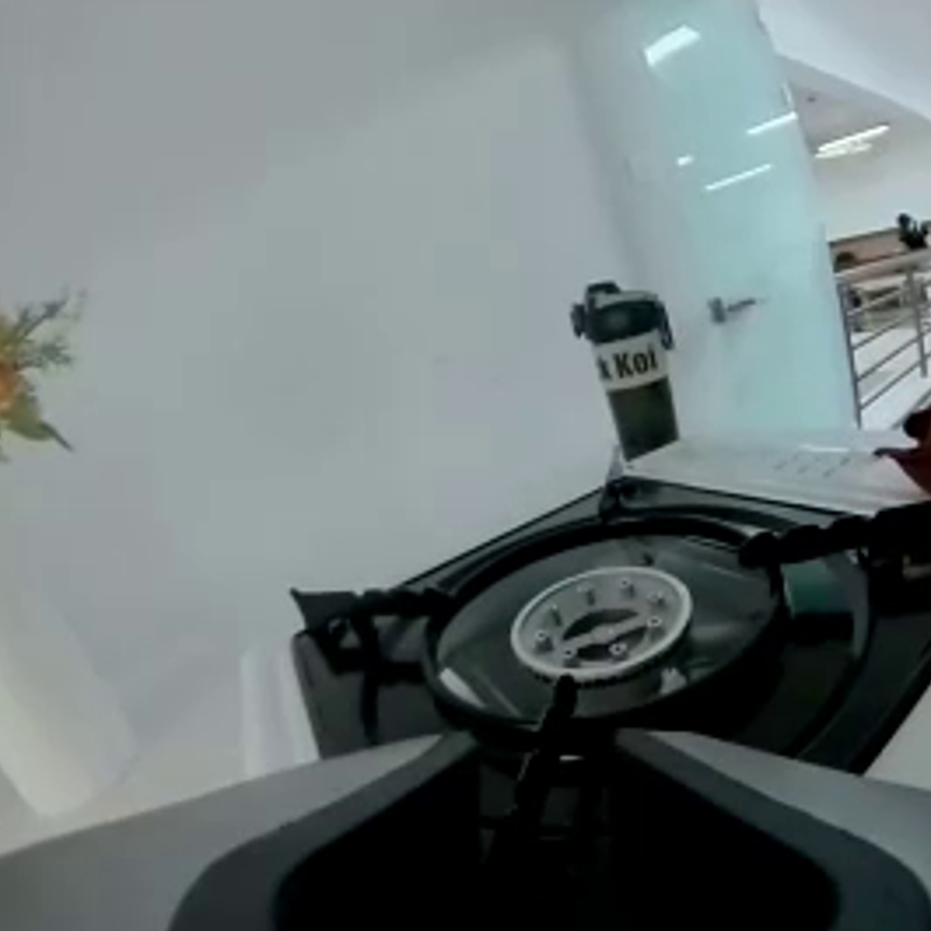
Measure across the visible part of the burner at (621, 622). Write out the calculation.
Real size ≈ 6.6 cm
Edge pixels: (514, 644), (692, 609)
Size in pixels = √((692 - 514)² + (644 - 609)²) = 181 px
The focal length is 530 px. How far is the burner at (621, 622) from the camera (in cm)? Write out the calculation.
Distance from the camera = focal length × real size / size in pixels = 530 × 6.6 / 181 = 19.3 cm
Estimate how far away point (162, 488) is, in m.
0.81
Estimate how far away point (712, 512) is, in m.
0.24
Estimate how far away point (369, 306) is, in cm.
99.1
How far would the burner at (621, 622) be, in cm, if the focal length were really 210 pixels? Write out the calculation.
Distance from the camera = focal length × real size / size in pixels = 210 × 6.6 / 181 = 7.7 cm
